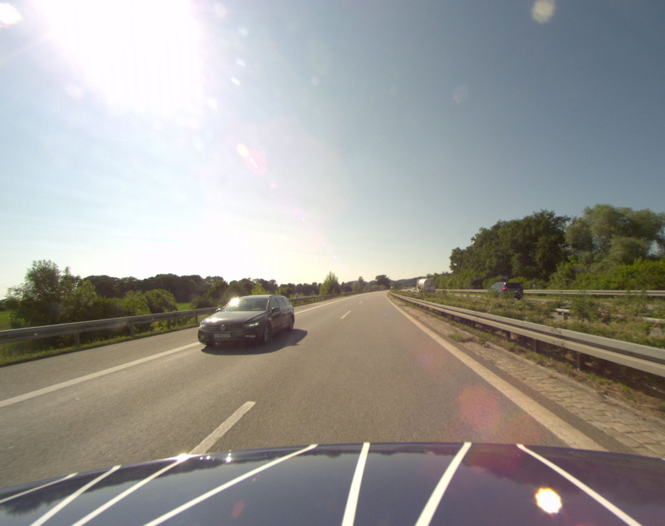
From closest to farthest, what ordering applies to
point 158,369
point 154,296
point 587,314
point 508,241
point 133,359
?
point 587,314 → point 158,369 → point 133,359 → point 508,241 → point 154,296

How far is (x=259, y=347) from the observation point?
8.66 m

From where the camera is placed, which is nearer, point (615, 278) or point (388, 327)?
point (388, 327)

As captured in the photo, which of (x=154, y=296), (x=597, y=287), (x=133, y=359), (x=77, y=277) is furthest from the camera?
(x=154, y=296)

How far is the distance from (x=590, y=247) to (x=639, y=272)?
2569cm

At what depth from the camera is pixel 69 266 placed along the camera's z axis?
33589 mm

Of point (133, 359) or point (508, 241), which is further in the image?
point (508, 241)

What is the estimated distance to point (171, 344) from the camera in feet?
34.0

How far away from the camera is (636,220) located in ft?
128

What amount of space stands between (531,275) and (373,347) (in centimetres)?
4979

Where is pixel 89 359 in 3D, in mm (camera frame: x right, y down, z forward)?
(-6293, 2592, 8453)

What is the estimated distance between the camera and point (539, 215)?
4867cm

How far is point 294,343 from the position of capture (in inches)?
375

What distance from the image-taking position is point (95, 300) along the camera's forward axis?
3512 centimetres

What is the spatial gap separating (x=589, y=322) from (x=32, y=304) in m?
42.8

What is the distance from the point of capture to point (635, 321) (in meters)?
4.25

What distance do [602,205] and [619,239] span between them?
485 inches

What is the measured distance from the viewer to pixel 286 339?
10.3 metres

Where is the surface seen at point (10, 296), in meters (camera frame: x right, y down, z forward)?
(-29.29, 3.36, 31.28)

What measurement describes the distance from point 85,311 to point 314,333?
32265 mm

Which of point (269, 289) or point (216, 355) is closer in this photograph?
point (216, 355)

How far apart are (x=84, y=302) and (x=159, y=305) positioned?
5716 centimetres

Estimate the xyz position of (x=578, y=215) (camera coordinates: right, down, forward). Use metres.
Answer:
(42.17, -8.17, 47.41)
